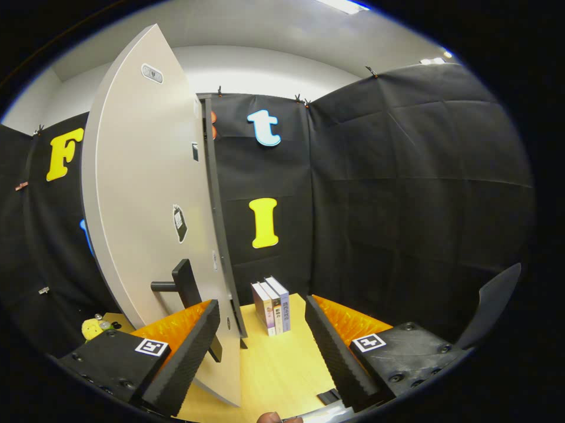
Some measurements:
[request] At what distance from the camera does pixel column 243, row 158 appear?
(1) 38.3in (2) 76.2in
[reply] 1
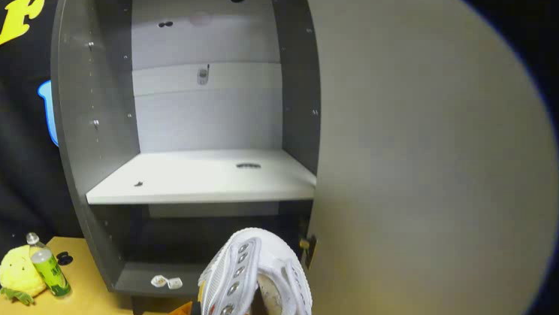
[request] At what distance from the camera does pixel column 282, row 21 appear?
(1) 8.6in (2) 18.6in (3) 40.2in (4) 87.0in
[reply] 2
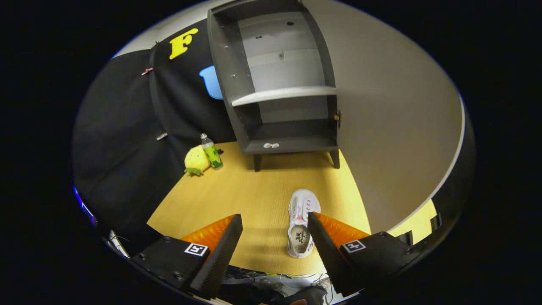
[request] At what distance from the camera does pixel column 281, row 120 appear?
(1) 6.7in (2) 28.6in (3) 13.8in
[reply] 2
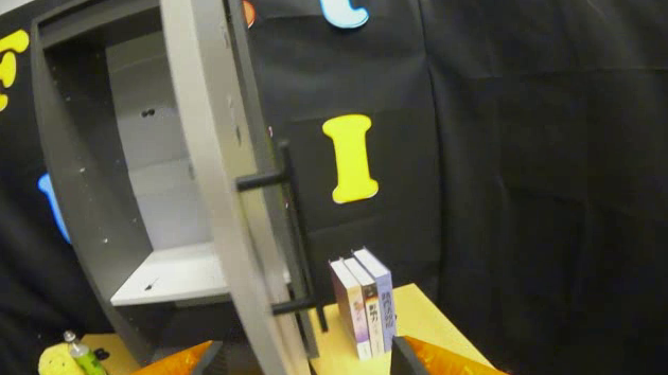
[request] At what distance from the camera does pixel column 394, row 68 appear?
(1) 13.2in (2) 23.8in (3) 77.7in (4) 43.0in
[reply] 4
